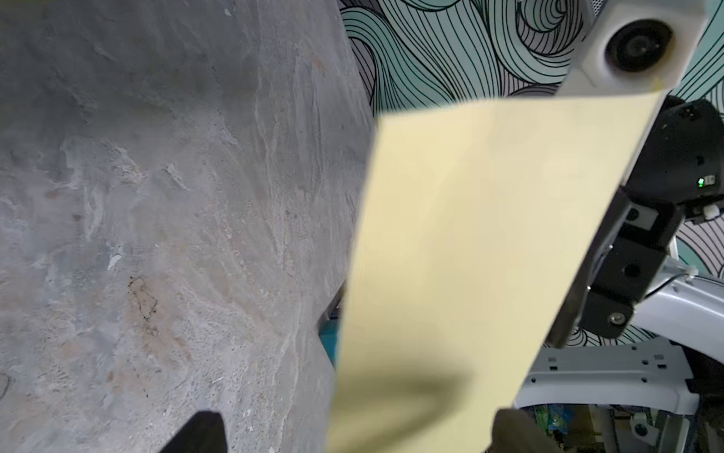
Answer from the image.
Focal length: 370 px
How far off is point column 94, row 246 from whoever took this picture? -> ~23.5 centimetres
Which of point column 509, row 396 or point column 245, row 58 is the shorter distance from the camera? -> point column 509, row 396
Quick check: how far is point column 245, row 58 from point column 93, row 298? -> ~27.4 centimetres
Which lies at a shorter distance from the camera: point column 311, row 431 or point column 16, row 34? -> point column 16, row 34
